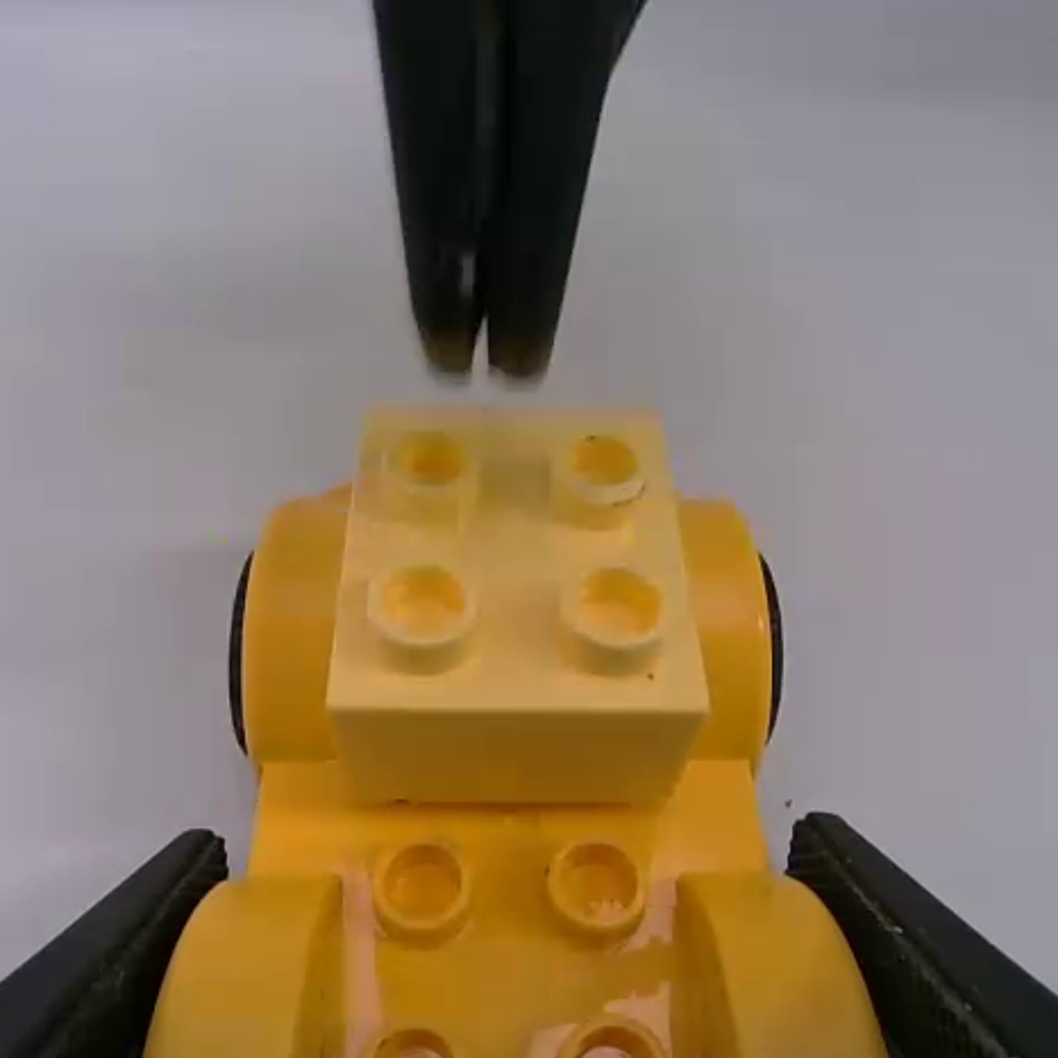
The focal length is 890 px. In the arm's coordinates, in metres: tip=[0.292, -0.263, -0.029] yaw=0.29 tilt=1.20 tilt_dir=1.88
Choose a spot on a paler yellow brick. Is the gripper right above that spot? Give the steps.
Paler yellow brick: at (516, 745)
Spot straight below the gripper: (505, 875)
Offset right in the image ≈ 0.002 m
Offset up in the image ≈ 0.002 m
Image right, in the arm's axes = (cos(yaw), sin(yaw)) = (cos(0.29), sin(0.29)) = (0.958, 0.286)
Image up, in the arm's axes = (-sin(yaw), cos(yaw)) = (-0.286, 0.958)
Move = offset right × image right + offset up × image up = 0.002 × (0.958, 0.286) + 0.002 × (-0.286, 0.958) = (0.001, 0.002) m
Goal = tip + move = (0.292, -0.263) + (0.001, 0.002) = (0.293, -0.261) m
Distance to move = √(0.001² + 0.002²) = 0.002 m
Lined up (within 0.02 m)? 0.002 < 0.02, so yes
